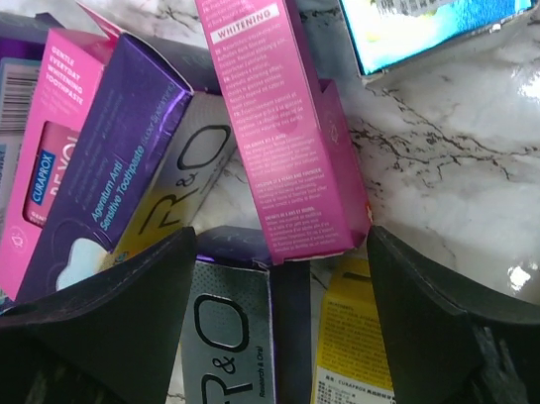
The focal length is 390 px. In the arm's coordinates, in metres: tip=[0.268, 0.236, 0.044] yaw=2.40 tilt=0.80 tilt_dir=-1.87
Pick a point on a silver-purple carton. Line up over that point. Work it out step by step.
Silver-purple carton: pixel (229, 341)
Where the gripper would land: (280, 235)
Error right in the image: about -0.020 m
Error up in the image: about -0.044 m
Image right, in the arm's axes = (cos(yaw), sin(yaw)) = (cos(2.40), sin(2.40)) = (-0.737, 0.675)
Image up, in the arm's axes = (-sin(yaw), cos(yaw)) = (-0.675, -0.737)
Move = error right * image right + error up * image up = -0.020 * (-0.737, 0.675) + (-0.044) * (-0.675, -0.737) = (0.044, 0.019) m
New position = tip + move = (0.268, 0.236) + (0.044, 0.019) = (0.312, 0.255) m
Distance to move = sqrt(0.044^2 + 0.019^2) = 0.048 m
Already lined up (within 0.02 m)? 0.048 >= 0.02, so no
